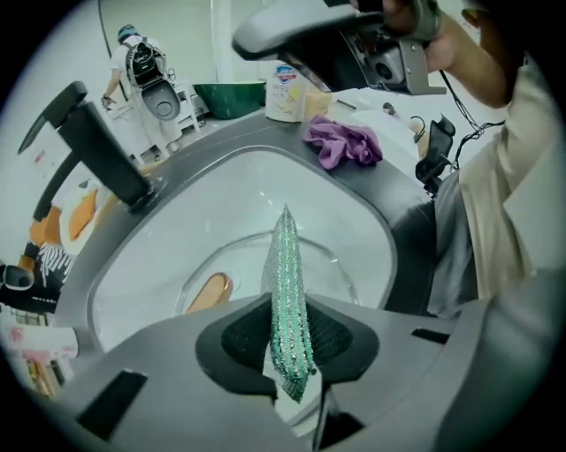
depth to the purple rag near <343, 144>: 0.19 metres
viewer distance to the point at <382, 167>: 0.23 metres
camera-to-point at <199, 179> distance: 0.18 metres
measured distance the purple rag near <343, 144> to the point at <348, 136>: 0.05 metres
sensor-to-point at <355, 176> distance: 0.20 metres
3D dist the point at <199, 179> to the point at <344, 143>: 0.24 metres
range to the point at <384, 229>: 0.17 metres
